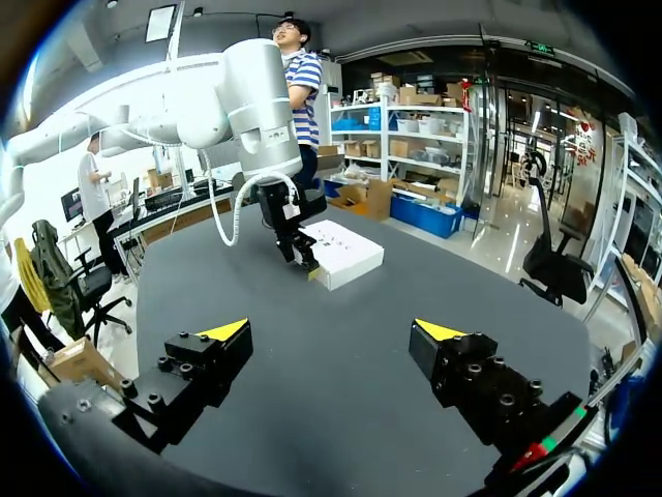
The spot at pixel <263, 397> lies at roughly 21.4 centimetres from the camera.
The spot at pixel <233, 390> lies at roughly 21.7 centimetres from the camera.
The spot at pixel <348, 118> lies at roughly 328.5 centimetres from the camera.
The spot at pixel <362, 282> lies at roughly 41.3 centimetres from the camera.
